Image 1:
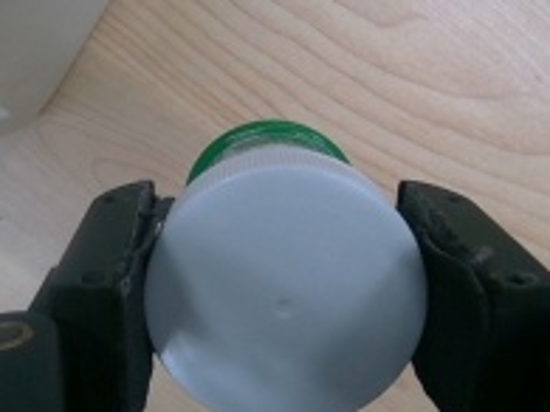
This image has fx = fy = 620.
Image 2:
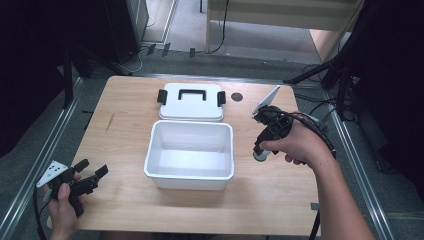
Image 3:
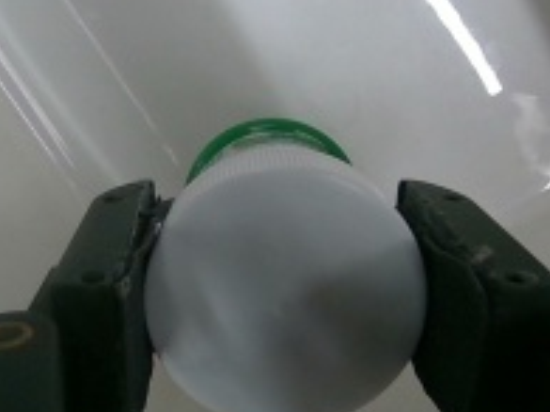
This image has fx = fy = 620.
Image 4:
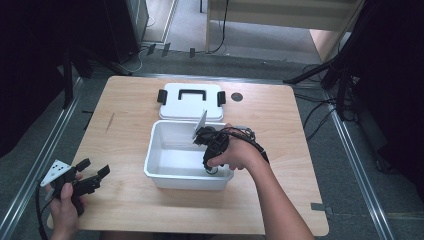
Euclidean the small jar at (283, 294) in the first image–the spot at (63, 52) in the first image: 17.3 centimeters.
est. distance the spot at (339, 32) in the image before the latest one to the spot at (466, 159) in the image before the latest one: 4.8 centimeters.
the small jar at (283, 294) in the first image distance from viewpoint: 8.5 centimeters.
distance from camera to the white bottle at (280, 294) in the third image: 8.4 centimeters.
